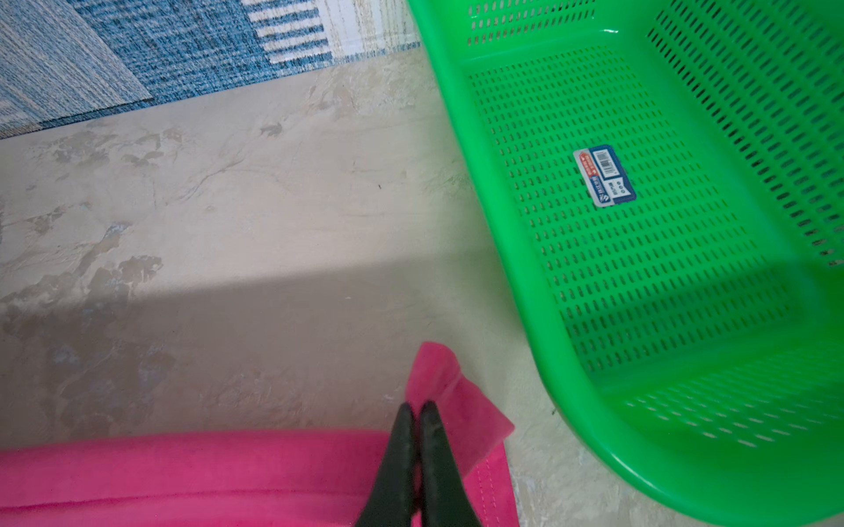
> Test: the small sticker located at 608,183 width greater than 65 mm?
No.
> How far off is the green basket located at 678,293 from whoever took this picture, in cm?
Somewhere near 21.2 cm.
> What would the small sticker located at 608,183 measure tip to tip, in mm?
Probably 52 mm.
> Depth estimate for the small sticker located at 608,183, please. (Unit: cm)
The depth is 24.6 cm.
